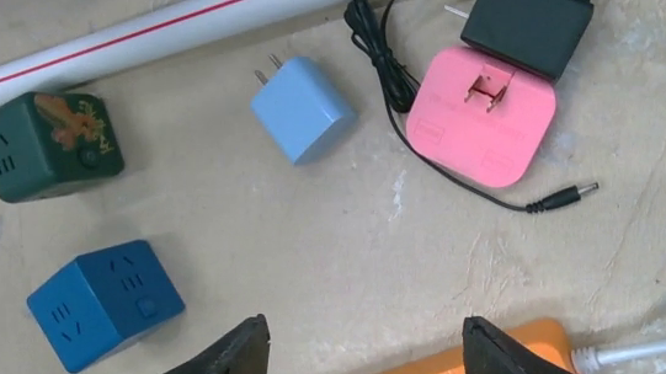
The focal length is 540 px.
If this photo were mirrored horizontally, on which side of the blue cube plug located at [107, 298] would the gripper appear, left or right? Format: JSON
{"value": "left"}
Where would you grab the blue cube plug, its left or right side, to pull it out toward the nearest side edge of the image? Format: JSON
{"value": "left"}
